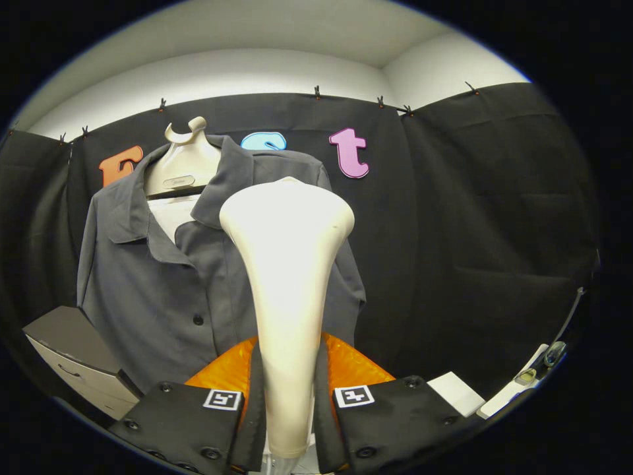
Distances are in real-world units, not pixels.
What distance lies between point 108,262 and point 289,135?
933mm

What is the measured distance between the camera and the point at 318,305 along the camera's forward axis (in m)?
0.122

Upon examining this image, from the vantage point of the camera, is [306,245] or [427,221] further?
[427,221]

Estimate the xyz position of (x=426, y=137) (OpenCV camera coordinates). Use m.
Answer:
(0.649, -0.652, 0.994)

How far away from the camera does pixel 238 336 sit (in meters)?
0.260

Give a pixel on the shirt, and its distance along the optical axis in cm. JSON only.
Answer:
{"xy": [178, 277], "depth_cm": 23.9}

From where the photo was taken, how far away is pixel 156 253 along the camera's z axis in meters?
0.208

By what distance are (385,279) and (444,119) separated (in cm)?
106.6

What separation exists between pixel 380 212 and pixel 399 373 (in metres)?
1.197

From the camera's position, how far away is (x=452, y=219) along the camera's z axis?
920mm

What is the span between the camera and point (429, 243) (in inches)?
41.27

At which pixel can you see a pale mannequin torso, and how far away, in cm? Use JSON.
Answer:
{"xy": [184, 165], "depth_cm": 26.2}

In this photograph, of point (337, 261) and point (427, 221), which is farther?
point (427, 221)

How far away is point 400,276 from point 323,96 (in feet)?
3.922

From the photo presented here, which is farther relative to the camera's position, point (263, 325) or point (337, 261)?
point (337, 261)

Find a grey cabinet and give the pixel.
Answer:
(72, 357)

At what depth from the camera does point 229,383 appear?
7.0cm

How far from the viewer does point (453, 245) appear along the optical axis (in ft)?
2.988

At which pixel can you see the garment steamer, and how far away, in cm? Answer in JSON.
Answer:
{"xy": [286, 263], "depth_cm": 12.3}

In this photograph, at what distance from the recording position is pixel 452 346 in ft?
2.724

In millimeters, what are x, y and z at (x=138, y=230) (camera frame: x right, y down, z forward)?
(-236, -14, 217)
